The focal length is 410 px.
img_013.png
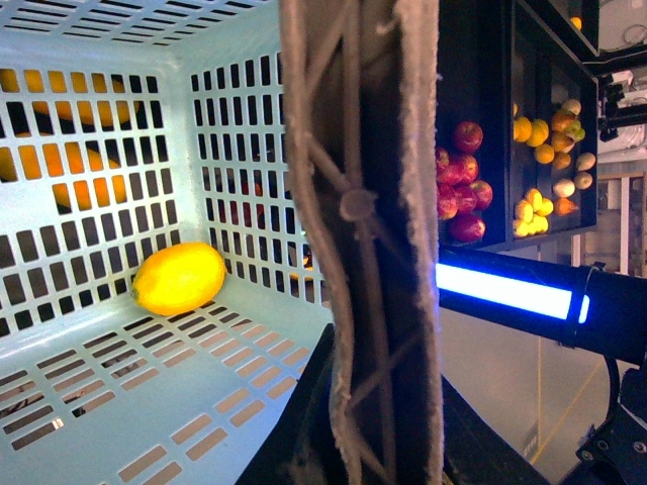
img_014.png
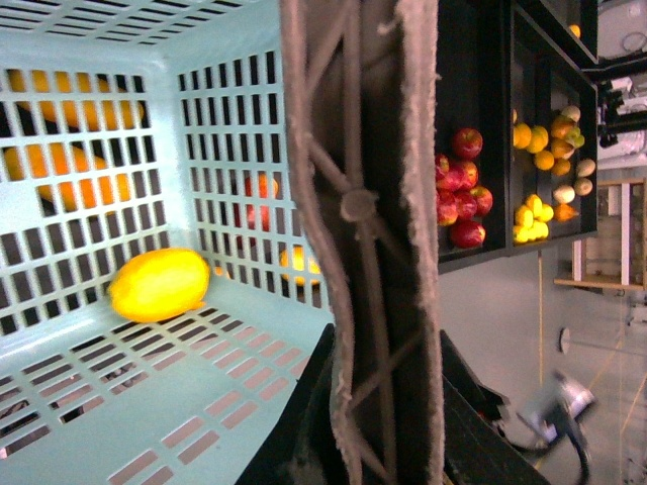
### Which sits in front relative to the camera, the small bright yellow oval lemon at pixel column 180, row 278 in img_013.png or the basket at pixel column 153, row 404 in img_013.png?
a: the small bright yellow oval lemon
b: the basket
b

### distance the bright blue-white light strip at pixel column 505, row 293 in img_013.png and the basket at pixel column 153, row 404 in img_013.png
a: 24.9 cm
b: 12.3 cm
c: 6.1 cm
a

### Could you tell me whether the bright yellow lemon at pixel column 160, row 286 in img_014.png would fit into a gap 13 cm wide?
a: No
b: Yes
b

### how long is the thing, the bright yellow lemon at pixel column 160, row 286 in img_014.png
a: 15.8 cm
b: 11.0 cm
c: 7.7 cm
c

